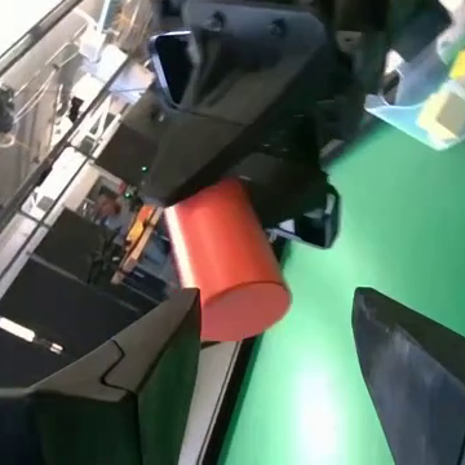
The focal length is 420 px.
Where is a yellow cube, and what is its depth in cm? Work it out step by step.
Position in the image: (446, 110)
Opposite edges: (433, 137), (454, 94)
Size in the image = √((454 - 433)² + (137 - 94)²) = 48 px
Actual size ≈ 4.3 cm
Distance = focal length × actual size / size in the image = 420 × 4.3 / 48 = 37.6 cm
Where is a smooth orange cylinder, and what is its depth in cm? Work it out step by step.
Position in the image: (225, 258)
Opposite edges: (200, 193), (252, 335)
Size in the image = √((252 - 200)² + (335 - 193)²) = 151 px
Actual size ≈ 4.9 cm
Distance = focal length × actual size / size in the image = 420 × 4.9 / 151 = 13.6 cm
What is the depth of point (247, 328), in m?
0.13
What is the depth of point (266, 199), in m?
0.17
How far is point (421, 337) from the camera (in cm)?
7.7
